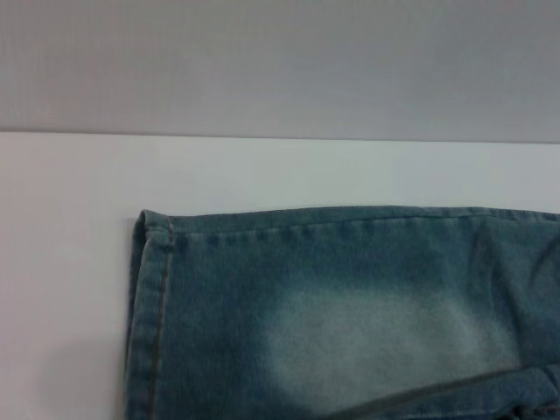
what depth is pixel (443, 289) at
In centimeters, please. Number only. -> 39.5
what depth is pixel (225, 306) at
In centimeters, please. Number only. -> 34.0
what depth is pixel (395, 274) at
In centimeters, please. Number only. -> 39.1
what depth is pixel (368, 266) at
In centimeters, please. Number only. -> 38.9
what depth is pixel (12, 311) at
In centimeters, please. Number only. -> 30.4
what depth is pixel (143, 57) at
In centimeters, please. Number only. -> 34.5
